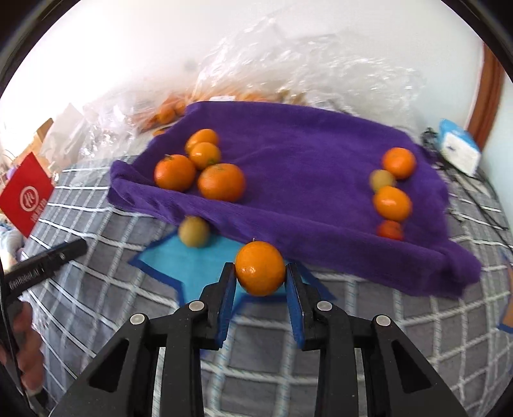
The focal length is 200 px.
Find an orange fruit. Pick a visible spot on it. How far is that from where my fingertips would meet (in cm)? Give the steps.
Where the fingertips would meet: at (261, 273), depth ≈ 12.9 cm
Orange fruit: at (259, 262), depth ≈ 10.6 cm
Ahead = object depth − fingertip depth = 10.6 − 12.9 = -2.3 cm
Right of the fingertips ≈ -0.2 cm
Down from the fingertips ≈ -1.2 cm
Total distance = √(ahead² + right² + down²) = √((-2.3)² + (-0.2)² + (-1.2)²) = 2.6 cm
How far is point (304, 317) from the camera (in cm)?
7.2
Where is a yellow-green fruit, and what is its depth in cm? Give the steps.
Position in the image: (193, 230)
Edge pixels: (192, 247), (194, 216)
Size in the image = √((194 − 192)² + (247 − 216)²) = 31 px
Real size ≈ 2.4 cm
Distance from the camera = focal length × real size / size in the image = 200 × 2.4 / 31 = 15.5 cm
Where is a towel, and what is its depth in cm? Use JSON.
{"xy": [307, 162], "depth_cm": 20.6}
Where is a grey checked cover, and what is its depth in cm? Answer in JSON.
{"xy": [259, 374], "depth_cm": 9.7}
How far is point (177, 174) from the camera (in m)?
0.174
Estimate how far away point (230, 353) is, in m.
0.106
